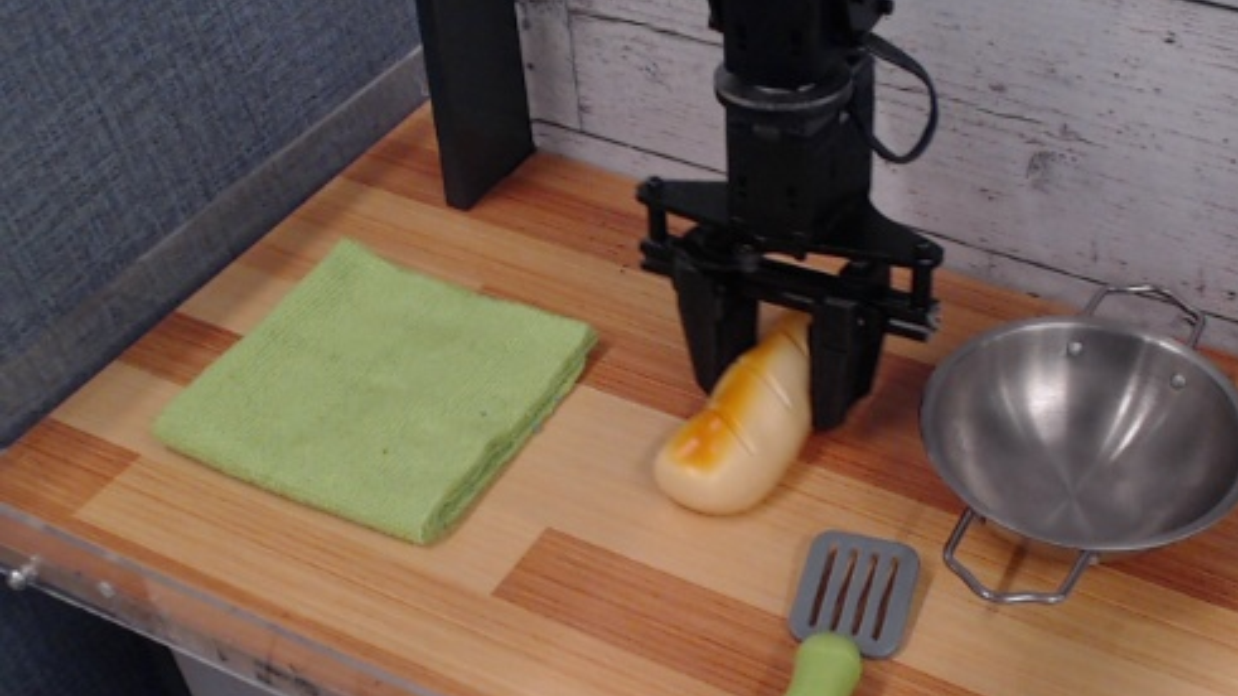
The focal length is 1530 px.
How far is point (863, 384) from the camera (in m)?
0.499
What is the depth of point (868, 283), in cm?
45.9
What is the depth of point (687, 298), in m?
0.485
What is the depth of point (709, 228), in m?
0.485
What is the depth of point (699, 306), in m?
0.484
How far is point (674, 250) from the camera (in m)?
0.481
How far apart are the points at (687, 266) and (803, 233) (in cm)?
4.4
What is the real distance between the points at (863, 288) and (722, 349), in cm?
6.1
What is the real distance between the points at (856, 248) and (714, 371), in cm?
7.3
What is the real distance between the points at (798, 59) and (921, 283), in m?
0.075
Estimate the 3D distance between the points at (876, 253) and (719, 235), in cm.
6.0
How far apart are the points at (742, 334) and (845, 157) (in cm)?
7.5
